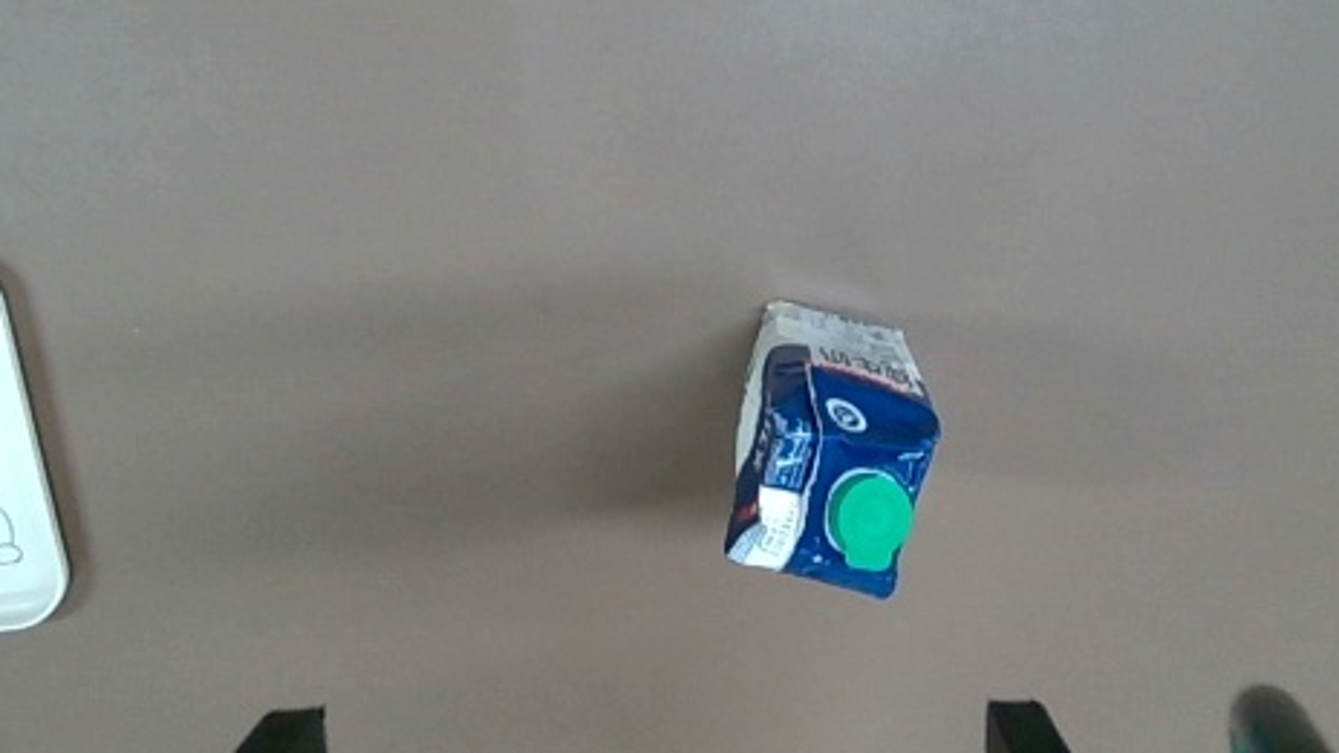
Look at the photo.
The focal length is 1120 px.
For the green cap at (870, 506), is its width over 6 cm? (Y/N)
N
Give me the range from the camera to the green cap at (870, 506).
around 41.6 cm
